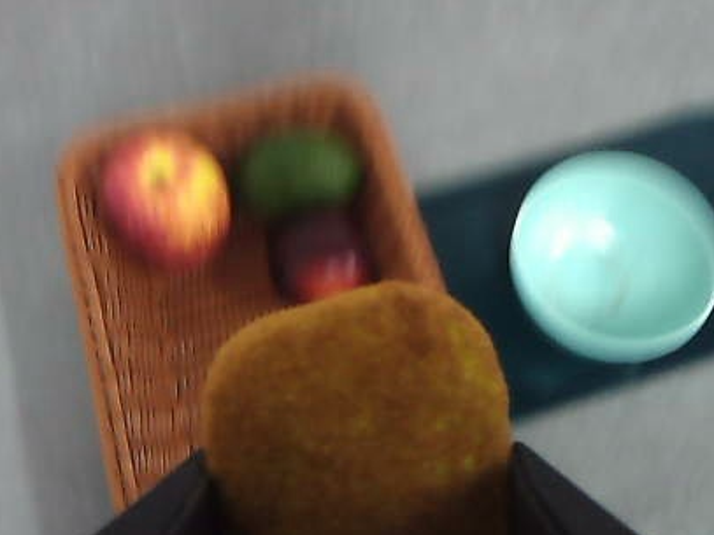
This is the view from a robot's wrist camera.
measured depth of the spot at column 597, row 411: 48.6 centimetres
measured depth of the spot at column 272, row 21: 58.4 centimetres
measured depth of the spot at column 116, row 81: 56.4 centimetres
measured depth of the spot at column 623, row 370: 49.2 centimetres
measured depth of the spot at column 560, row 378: 49.1 centimetres
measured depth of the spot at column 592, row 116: 55.9 centimetres
